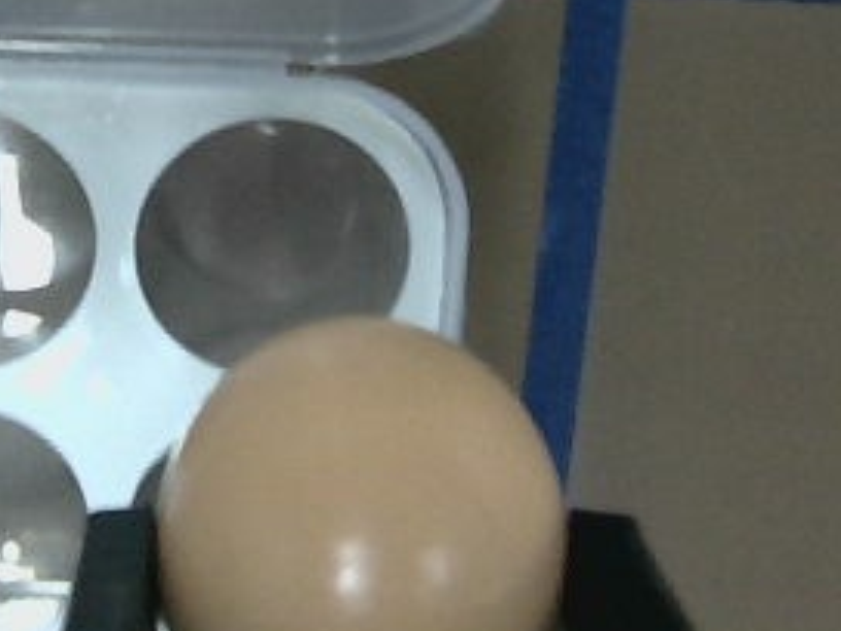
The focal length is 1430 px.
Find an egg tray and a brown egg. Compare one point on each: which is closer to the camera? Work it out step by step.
Egg tray: at (20, 258), depth ≈ 21.8 cm
Brown egg: at (366, 527), depth ≈ 13.5 cm
Depths: 13.5 < 21.8
Answer: brown egg
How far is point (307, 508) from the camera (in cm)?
13.8
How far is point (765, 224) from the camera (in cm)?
23.4
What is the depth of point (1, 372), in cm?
20.5
